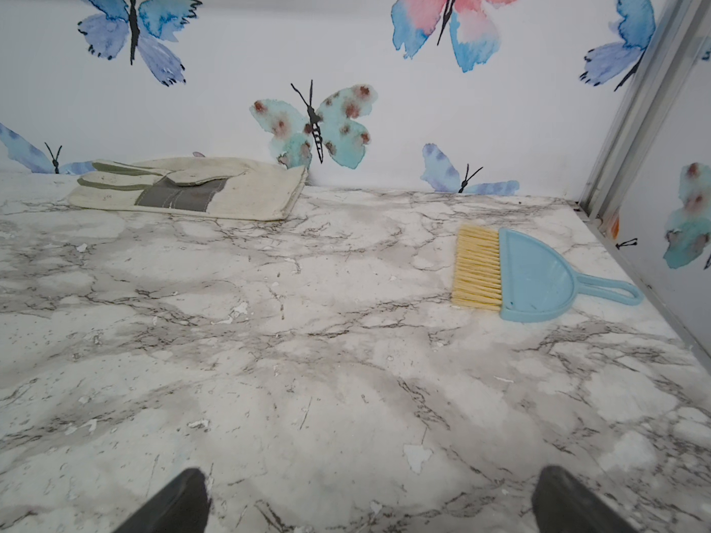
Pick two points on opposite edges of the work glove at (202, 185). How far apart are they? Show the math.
Physical span: about 26.1 cm
Edges: (80, 177), (299, 193)
Span in pixels = sqrt((299 - 80)^2 + (193 - 177)^2) = 220 px
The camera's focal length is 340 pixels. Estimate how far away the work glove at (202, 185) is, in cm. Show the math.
Depth = focal length * physical span / span in pixels = 340 * 26.1 / 220 = 40.3 cm
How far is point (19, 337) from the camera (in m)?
0.243
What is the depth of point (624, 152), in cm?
40.3
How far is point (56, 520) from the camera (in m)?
0.165
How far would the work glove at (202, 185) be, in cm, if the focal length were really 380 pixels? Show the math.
Depth = focal length * physical span / span in pixels = 380 * 26.1 / 220 = 45.1 cm
